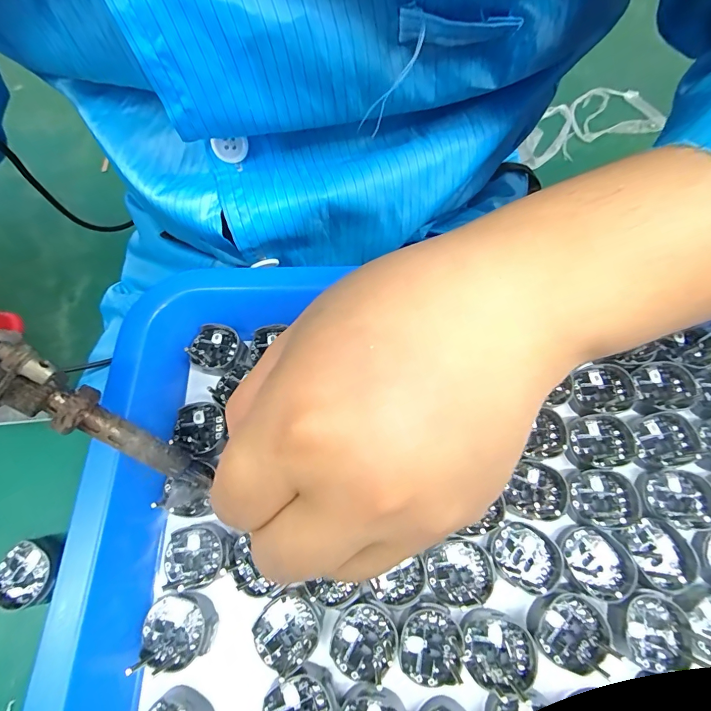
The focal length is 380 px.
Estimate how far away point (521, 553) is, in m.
0.162
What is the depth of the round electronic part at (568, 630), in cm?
15.2
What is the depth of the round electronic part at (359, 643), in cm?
15.4
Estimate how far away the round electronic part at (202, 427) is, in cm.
19.0
